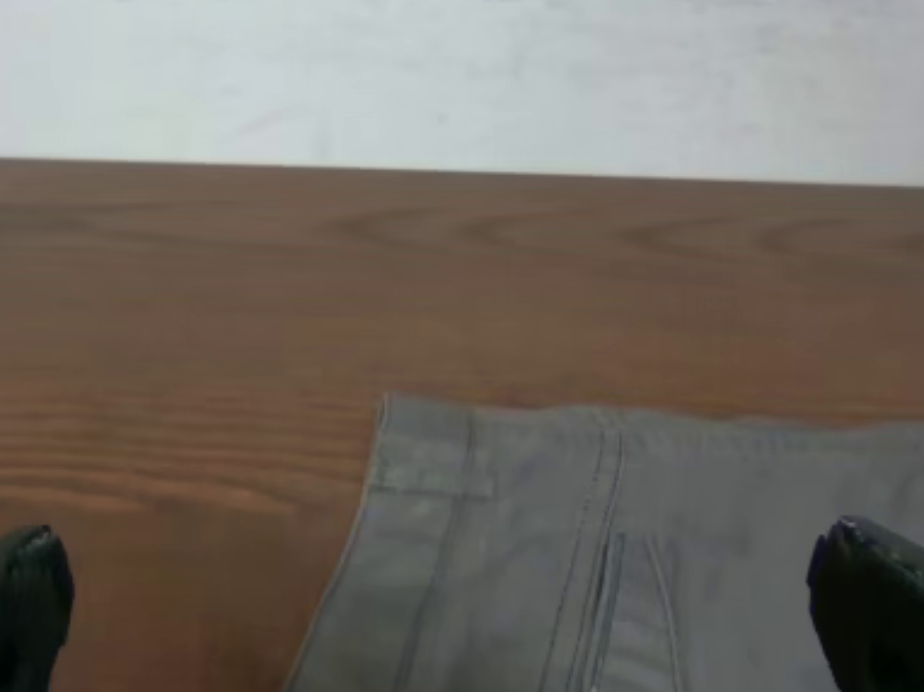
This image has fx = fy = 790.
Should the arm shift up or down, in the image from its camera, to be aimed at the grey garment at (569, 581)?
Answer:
Down
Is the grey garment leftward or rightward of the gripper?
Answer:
Right
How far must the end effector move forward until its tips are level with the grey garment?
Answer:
142 mm
